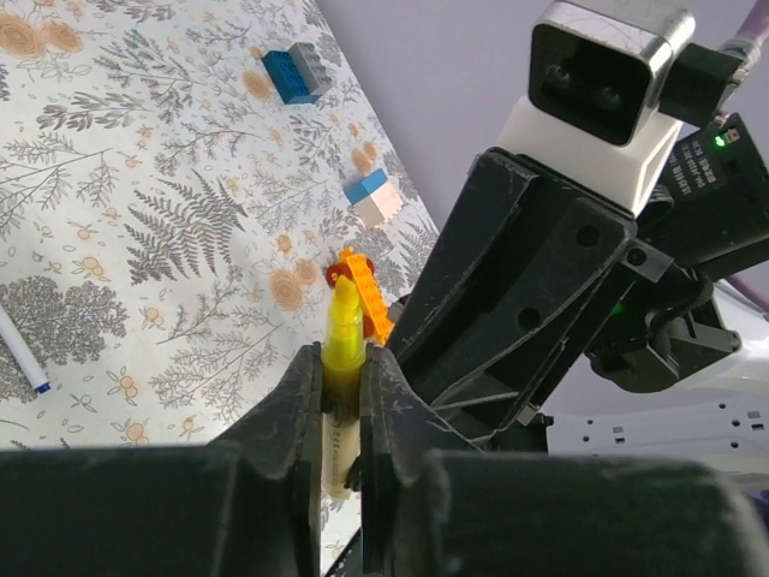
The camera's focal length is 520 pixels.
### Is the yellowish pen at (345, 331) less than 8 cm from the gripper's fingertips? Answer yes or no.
yes

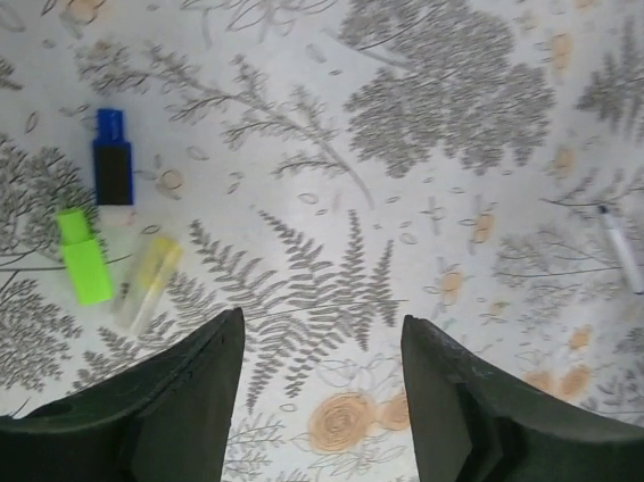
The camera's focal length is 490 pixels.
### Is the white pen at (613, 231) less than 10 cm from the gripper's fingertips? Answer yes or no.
no

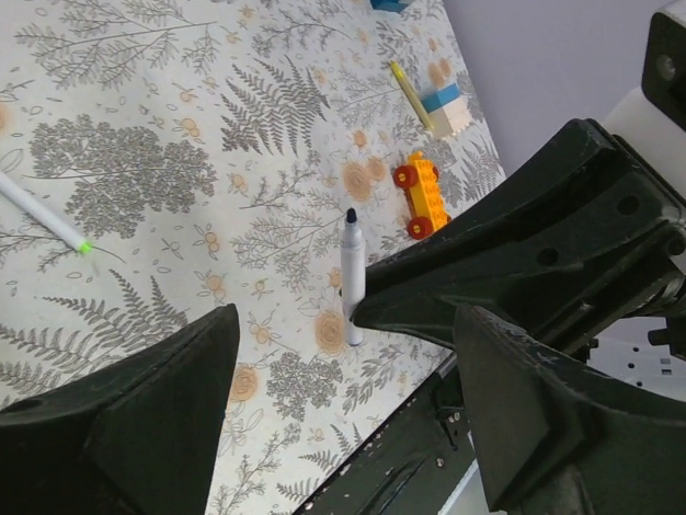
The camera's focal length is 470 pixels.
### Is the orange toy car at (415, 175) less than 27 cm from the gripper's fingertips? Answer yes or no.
no

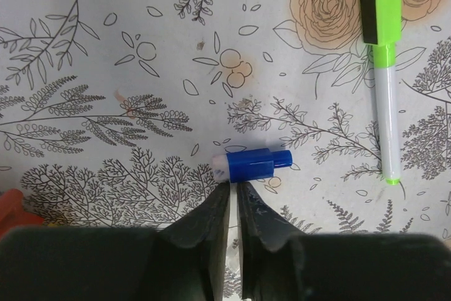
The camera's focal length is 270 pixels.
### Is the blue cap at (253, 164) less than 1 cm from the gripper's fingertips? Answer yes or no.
no

